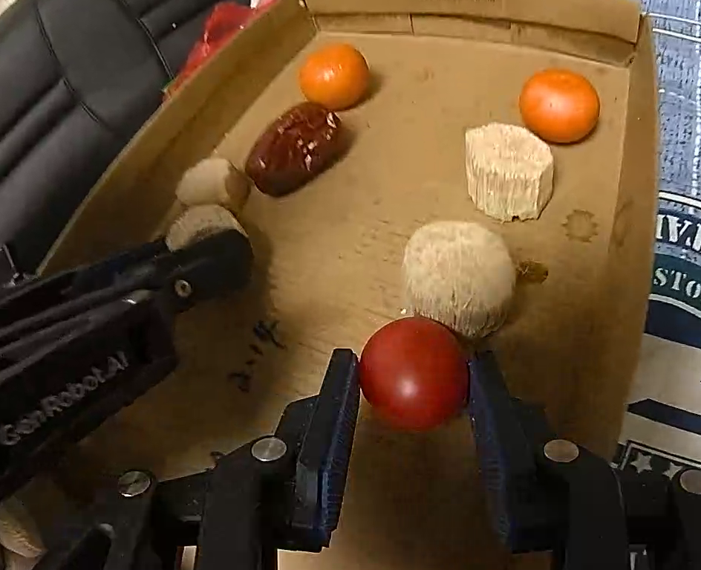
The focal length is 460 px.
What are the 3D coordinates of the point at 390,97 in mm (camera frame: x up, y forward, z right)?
(91, 209, 18)

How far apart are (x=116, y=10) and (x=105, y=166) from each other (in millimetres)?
340

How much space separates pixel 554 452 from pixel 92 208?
199 mm

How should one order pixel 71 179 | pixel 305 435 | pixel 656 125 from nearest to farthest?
pixel 305 435 → pixel 656 125 → pixel 71 179

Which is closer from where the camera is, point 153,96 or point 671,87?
point 671,87

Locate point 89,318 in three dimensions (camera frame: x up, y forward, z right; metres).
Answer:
(-0.008, 0.084, -0.055)

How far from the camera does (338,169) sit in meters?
0.193

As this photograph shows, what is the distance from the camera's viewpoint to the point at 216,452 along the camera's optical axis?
14.6 cm

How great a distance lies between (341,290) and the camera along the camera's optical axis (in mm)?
163

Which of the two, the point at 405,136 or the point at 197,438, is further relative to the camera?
the point at 405,136

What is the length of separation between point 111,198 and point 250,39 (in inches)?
4.67

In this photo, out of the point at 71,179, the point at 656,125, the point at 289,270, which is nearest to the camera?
the point at 656,125

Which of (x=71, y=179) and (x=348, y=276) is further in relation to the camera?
(x=71, y=179)

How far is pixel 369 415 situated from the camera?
0.140 metres

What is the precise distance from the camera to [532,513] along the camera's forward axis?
6.4cm

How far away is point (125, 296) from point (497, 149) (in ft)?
0.413

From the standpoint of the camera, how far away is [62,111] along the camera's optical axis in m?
0.786

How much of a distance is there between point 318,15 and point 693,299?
25.9cm

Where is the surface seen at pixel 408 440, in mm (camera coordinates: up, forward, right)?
(-48, 133, 16)

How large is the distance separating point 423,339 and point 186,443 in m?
0.097

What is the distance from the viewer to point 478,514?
0.117m

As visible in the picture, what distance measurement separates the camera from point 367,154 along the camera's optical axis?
193mm

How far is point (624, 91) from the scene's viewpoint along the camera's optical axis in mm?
173
